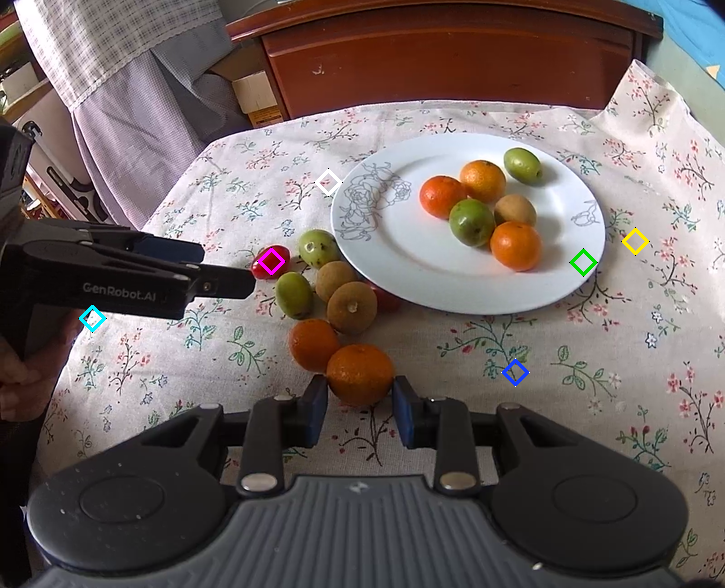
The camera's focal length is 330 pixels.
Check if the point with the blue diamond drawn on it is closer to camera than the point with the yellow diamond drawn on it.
Yes.
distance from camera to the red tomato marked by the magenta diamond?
24 cm.
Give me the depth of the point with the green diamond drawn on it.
18 cm.
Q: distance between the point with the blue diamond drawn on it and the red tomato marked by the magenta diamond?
18 cm.
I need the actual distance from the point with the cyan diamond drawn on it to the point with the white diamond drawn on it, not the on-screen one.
27 cm.
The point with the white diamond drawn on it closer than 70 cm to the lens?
Yes.
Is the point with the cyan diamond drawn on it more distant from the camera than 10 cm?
Yes.
